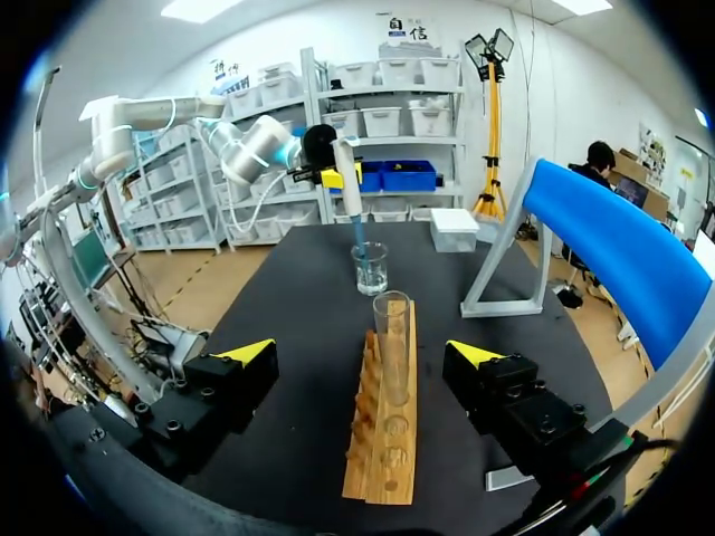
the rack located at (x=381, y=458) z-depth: 0.139 meters
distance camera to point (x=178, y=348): 0.815 meters
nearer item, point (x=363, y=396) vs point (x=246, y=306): point (x=363, y=396)
